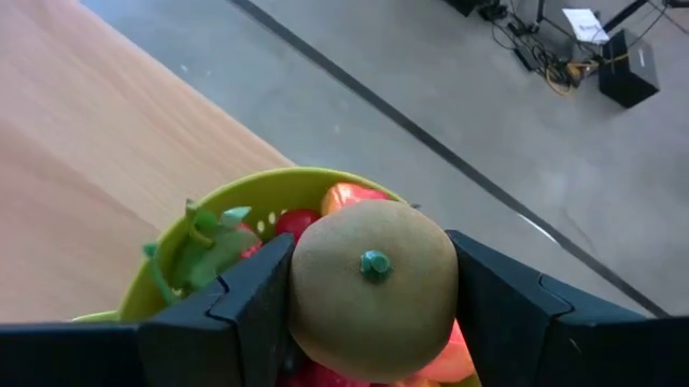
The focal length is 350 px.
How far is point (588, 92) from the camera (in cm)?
246.9
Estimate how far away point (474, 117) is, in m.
1.919
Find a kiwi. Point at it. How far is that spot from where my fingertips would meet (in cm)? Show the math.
Where the fingertips would meet: at (376, 250), depth ≈ 10.9 cm
Kiwi: at (373, 289), depth ≈ 8.0 cm
Forward = object depth - fingertip depth = 8.0 - 10.9 = -2.9 cm
Right of the fingertips ≈ -0.4 cm
Down from the fingertips ≈ 0.4 cm
Total distance = sqrt(forward^2 + right^2 + down^2) = sqrt((-2.9)^2 + (-0.4)^2 + 0.4^2) = 3.0 cm
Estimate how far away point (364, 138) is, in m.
1.596
